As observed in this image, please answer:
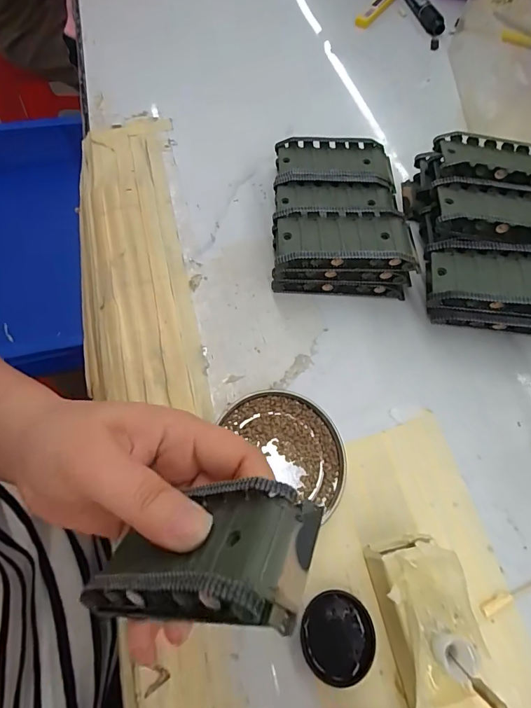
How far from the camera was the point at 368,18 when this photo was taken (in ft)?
1.40

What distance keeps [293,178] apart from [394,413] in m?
0.18

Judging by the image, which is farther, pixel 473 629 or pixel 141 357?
pixel 141 357

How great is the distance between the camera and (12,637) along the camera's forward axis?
0.760ft

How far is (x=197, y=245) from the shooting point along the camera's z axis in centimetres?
31.3

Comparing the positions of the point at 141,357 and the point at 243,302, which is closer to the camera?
the point at 141,357

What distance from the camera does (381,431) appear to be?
0.895 feet

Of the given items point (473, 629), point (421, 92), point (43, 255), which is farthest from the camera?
point (43, 255)

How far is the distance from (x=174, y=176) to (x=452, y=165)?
0.22 meters

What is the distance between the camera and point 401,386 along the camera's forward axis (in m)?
0.29

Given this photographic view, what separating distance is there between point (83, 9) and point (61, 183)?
263mm

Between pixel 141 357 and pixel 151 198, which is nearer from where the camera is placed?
pixel 141 357

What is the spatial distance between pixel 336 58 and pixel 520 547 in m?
0.72

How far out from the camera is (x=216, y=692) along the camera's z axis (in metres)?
0.23

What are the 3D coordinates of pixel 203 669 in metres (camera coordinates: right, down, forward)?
(-0.030, 0.145, 0.231)

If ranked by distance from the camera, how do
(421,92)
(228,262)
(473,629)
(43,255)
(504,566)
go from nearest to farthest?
(473,629)
(504,566)
(228,262)
(421,92)
(43,255)

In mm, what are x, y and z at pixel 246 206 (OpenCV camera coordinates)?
(-16, -129, 332)

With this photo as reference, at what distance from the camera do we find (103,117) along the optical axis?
13.96 inches

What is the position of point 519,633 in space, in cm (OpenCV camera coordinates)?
(13.0, 13.7, 24.5)

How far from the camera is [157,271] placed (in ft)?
0.97

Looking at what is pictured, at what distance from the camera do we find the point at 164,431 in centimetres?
20.5

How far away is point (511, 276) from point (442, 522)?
0.15 metres

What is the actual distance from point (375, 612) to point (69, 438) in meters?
0.18
